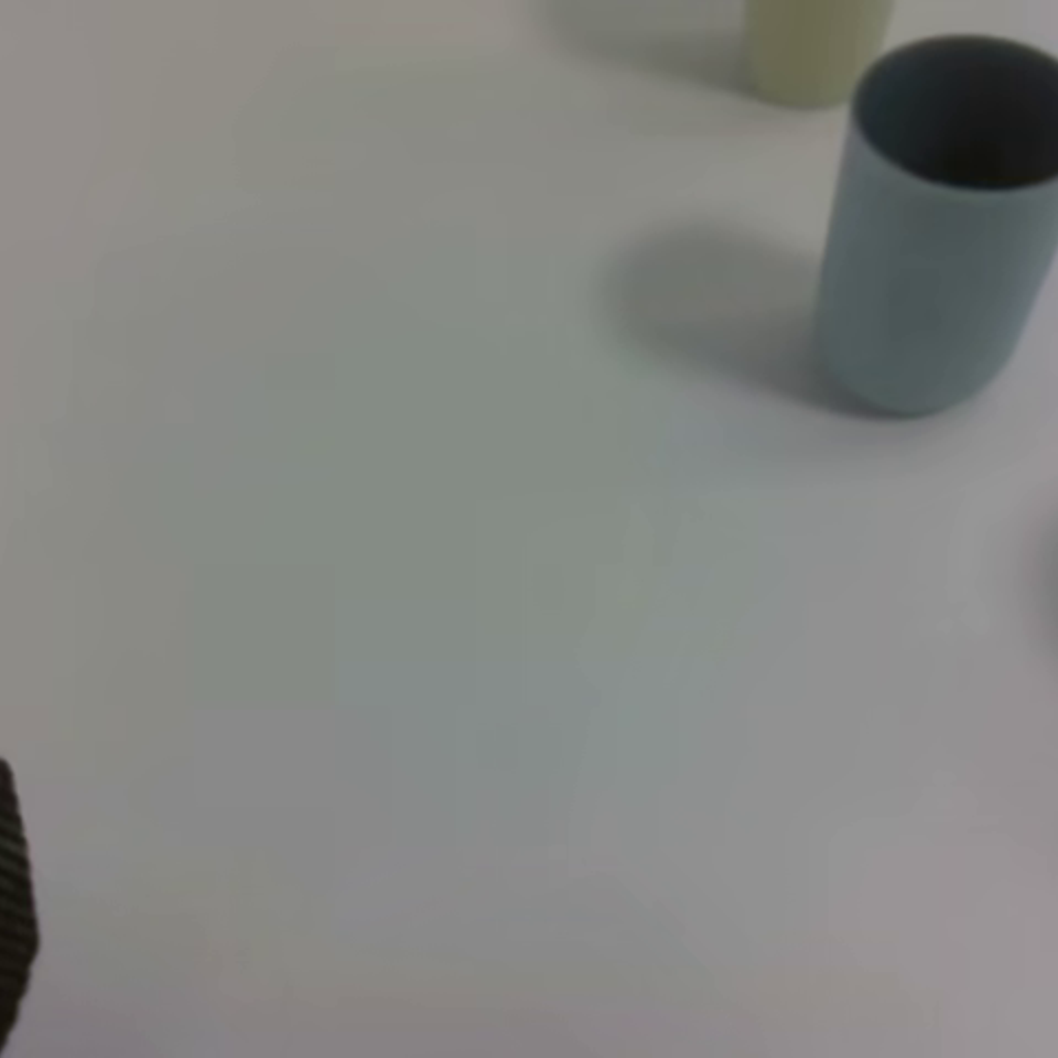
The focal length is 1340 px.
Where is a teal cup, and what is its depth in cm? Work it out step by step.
Location: (977, 133)
Edge pixels: (841, 184), (1050, 266)
Apparent size = sqrt((1050 - 841)^2 + (266 - 184)^2) = 225 px
Actual size ≈ 6.6 cm
Depth = focal length * actual size / apparent size = 1340 * 6.6 / 225 = 39.3 cm
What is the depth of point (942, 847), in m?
0.355
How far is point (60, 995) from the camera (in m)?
0.346
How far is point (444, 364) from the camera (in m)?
0.476
